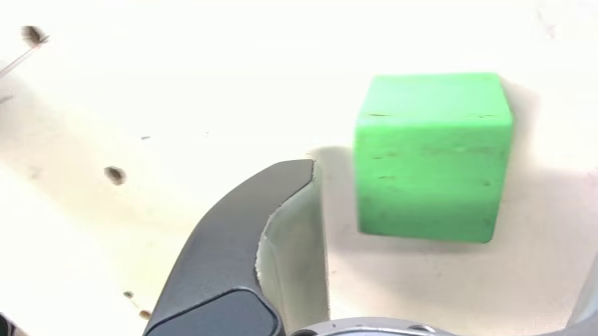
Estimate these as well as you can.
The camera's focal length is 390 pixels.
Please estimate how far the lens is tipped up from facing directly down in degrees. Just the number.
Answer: 36
